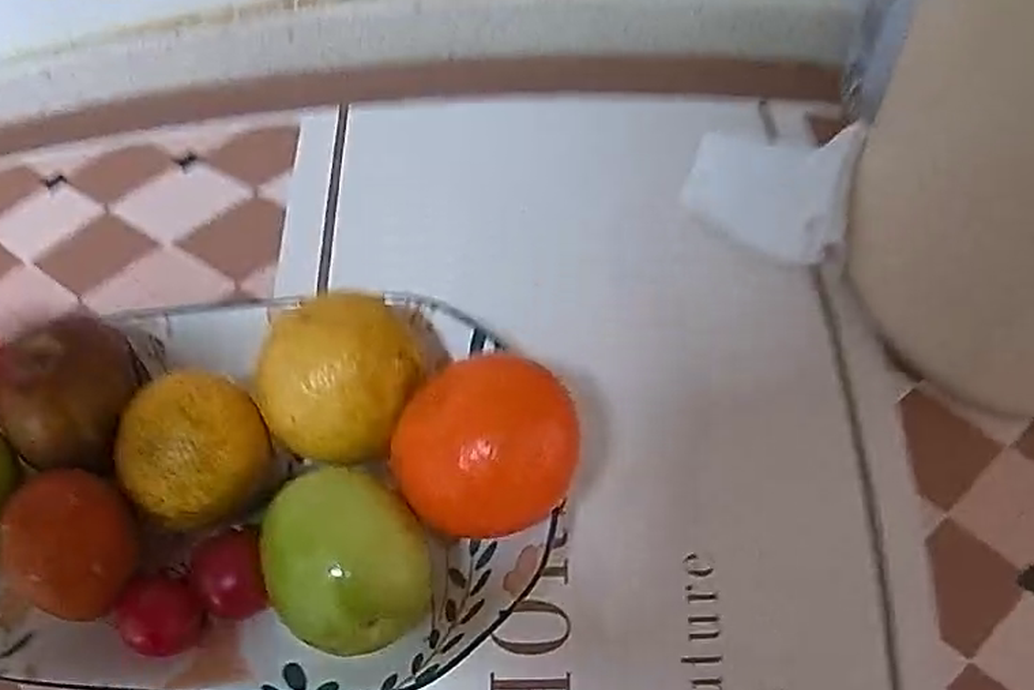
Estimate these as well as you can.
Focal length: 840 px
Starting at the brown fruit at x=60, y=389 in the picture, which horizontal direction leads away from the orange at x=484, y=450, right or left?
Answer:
left
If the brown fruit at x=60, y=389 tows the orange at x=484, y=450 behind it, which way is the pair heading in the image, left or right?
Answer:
left
